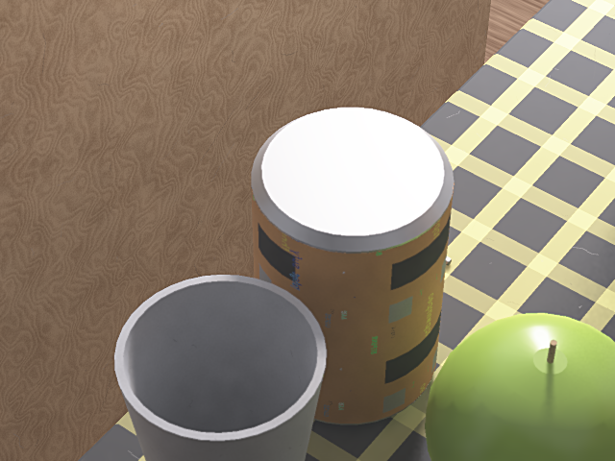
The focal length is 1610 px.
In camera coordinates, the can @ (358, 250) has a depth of 563 mm.
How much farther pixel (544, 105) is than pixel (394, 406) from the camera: 135 mm.
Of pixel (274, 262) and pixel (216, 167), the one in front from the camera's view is pixel (274, 262).
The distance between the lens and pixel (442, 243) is 590 mm.
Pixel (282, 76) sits 1001 mm from the camera.
